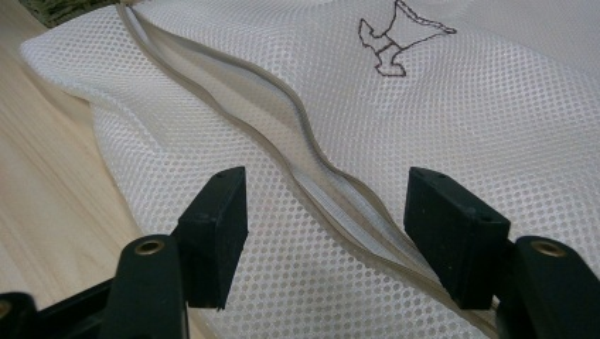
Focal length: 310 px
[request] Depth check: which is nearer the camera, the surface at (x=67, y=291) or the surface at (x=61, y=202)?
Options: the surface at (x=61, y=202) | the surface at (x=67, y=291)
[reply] the surface at (x=67, y=291)
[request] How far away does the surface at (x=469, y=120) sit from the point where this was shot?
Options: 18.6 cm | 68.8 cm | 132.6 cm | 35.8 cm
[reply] 18.6 cm
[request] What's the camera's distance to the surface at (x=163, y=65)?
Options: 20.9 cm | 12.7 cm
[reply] 20.9 cm
